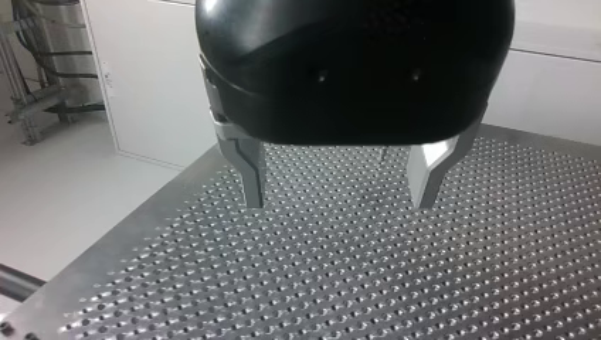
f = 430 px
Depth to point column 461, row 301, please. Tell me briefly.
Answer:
Around 45 cm.
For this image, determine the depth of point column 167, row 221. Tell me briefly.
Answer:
About 53 cm.
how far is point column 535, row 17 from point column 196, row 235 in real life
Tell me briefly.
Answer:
Somewhere around 104 cm.
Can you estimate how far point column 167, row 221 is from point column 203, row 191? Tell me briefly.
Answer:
approx 7 cm
